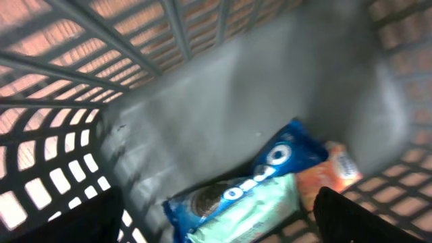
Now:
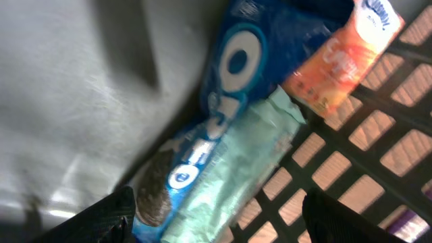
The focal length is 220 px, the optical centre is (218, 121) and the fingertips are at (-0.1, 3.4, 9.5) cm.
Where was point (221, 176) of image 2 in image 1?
[247, 206]
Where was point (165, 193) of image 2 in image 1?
[218, 199]
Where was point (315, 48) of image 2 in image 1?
[310, 166]
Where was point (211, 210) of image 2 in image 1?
[233, 224]
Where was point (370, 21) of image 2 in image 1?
[339, 168]
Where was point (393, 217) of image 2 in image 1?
out of view
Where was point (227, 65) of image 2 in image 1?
[273, 154]
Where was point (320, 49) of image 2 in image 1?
[313, 168]
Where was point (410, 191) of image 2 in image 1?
out of view
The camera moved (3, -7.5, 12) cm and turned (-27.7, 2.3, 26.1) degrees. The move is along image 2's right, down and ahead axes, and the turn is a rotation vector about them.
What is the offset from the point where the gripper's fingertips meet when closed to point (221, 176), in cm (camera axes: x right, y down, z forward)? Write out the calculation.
Match in image 1: (247, 206)
Lens distortion: small
Corrected for the turn = (247, 206) rotated by (27.7, -2.3, -26.1) degrees = (246, 81)
Disparity in y = 81 − 176 = -95 px
Pixels from centre = 81 − 121 = -40 px
Depth = (focal length × move down − pixels from centre × move ahead) ÷ disparity = (220 × (-7.5) − (-40) × 12) ÷ (-95) = (-1650 − (-480)) ÷ (-95) = -1170 ÷ (-95) = 12.3 cm
Right of the camera = (x − centre x) × depth ÷ focal length = (221 − 218) × 12.3 ÷ 220 = 0.2 cm
Down from the camera = (y − centre y) × depth ÷ focal length = (176 − 121) × 12.3 ÷ 220 = 3.1 cm
From the fingertips = (right, down, depth) − fingertips = (0.2, 3.1, 12.3) − (-0.1, 3.4, 9.5) = (0.3, -0.3, 2.8) cm
Between the fingers? no
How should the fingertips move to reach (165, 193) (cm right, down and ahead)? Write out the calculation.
Match in image 1: (218, 199)
Lens distortion: small
Corrected for the turn = (218, 199) rotated by (27.7, -2.3, -26.1) degrees = (219, 87)
Disparity in y = 87 − 193 = -106 px
Pixels from centre = 87 − 121 = -34 px
Depth = (focal length × move down − pixels from centre × move ahead) ÷ disparity = (220 × (-7.5) − (-34) × 12) ÷ (-106) = (-1650 − (-408)) ÷ (-106) = -1242 ÷ (-106) = 11.7 cm
Right of the camera = (x − centre x) × depth ÷ focal length = (165 − 218) × 11.7 ÷ 220 = -2.8 cm
Down from the camera = (y − centre y) × depth ÷ focal length = (193 − 121) × 11.7 ÷ 220 = 3.8 cm
From the fingertips = (right, down, depth) − fingertips = (-2.8, 3.8, 11.7) − (-0.1, 3.4, 9.5) = (-2.7, 0.4, 2.2) cm
Between the fingers? no
